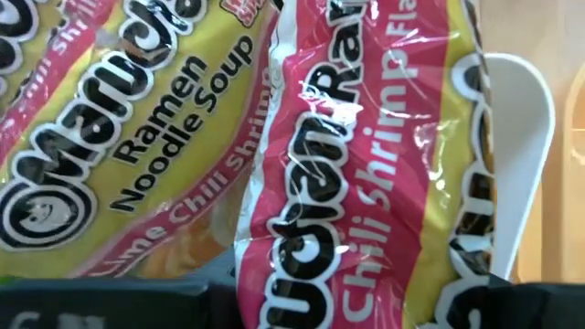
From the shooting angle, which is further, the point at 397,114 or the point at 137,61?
the point at 137,61

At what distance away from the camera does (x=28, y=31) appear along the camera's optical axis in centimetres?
8.1

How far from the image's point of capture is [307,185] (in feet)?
0.21

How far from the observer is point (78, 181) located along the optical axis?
0.08 m

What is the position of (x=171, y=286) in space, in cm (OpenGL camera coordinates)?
(-1.5, -1.4, -3.5)

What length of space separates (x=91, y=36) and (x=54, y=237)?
2.32 inches

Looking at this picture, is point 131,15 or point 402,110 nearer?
point 402,110

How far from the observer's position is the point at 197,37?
88 millimetres

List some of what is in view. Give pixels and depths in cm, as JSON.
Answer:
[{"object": "green-pink Maruchan packet", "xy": [357, 183], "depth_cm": 6.1}]

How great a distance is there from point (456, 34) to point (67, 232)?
0.11 metres

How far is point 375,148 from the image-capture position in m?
0.06

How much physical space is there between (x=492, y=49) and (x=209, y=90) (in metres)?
0.18

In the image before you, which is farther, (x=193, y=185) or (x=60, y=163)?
(x=193, y=185)

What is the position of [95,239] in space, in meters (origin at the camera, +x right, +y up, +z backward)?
(-0.063, -0.023, -0.092)

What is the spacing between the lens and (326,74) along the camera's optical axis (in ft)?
0.23

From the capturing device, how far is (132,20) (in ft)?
0.27

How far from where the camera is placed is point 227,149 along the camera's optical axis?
0.10 m

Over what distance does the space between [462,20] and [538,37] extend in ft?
0.59
